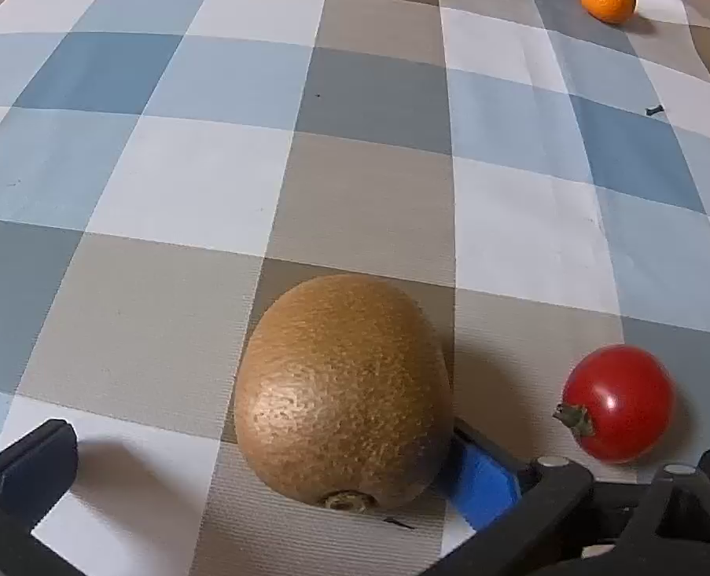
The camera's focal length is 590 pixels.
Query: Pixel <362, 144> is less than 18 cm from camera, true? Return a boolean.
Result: False
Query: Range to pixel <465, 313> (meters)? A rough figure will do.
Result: About 0.19 m
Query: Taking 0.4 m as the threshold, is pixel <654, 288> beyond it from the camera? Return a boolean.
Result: False
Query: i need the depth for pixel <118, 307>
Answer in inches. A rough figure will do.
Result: About 7 in
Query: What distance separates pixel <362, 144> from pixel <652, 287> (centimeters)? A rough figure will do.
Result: About 13 cm
